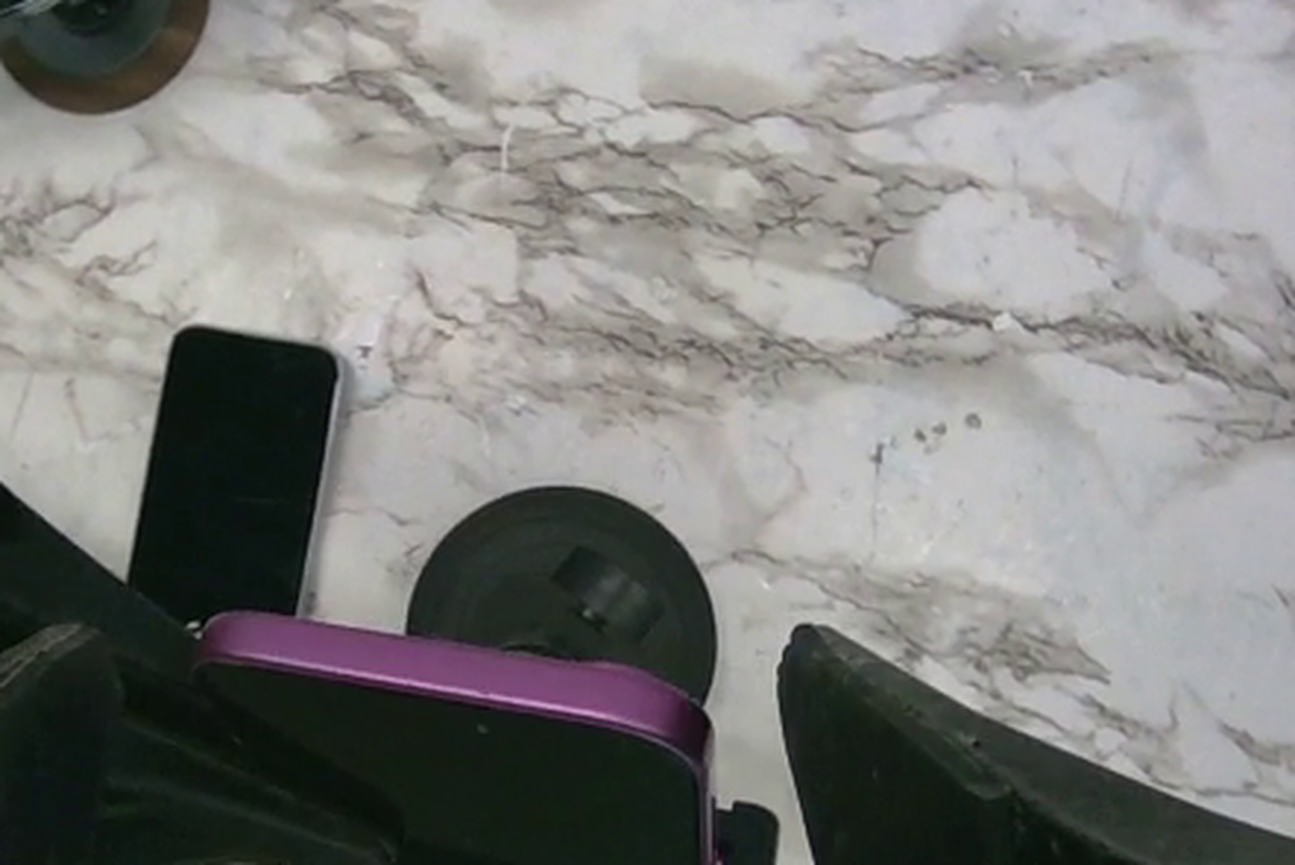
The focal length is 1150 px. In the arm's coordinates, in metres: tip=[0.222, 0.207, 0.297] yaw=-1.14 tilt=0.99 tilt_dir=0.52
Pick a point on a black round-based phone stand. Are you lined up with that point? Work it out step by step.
Black round-based phone stand: at (566, 573)
Going straight down, the gripper lands at: (441, 657)
Error right in the image ≈ -0.005 m, after correcting for the viewing angle (in raw pixels, the point is right of the landing spot)
Error up in the image ≈ 0.027 m
Image right, in the arm's axes = (cos(yaw), sin(yaw)) = (cos(-1.14), sin(-1.14)) = (0.418, -0.909)
Image up, in the arm's axes = (-sin(yaw), cos(yaw)) = (0.909, 0.418)
Move = error right × image right + error up × image up = -0.005 × (0.418, -0.909) + 0.027 × (0.909, 0.418) = (0.022, 0.016) m
New position = tip + move = (0.222, 0.207) + (0.022, 0.016) = (0.244, 0.223) m
Length of the move = √(0.022² + 0.016²) = 0.027 m
Lined up (within 0.02 m)? 0.027 ≥ 0.02, so no
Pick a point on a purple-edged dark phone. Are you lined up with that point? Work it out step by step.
Purple-edged dark phone: at (546, 784)
Going straight down, the gripper lands at: (441, 657)
Error right in the image ≈ 0.012 m
Error up in the image ≈ -0.018 m
Image right, in the arm's axes = (cos(yaw), sin(yaw)) = (cos(-1.14), sin(-1.14)) = (0.418, -0.909)
Image up, in the arm's axes = (-sin(yaw), cos(yaw)) = (0.909, 0.418)
Move = error right × image right + error up × image up = 0.012 × (0.418, -0.909) + (-0.018) × (0.909, 0.418) = (-0.011, -0.018) m
New position = tip + move = (0.222, 0.207) + (-0.011, -0.018) = (0.211, 0.189) m
Length of the move = √((-0.011)² + (-0.018)²) = 0.021 m
Lined up (within 0.02 m)? 0.021 ≥ 0.02, so no
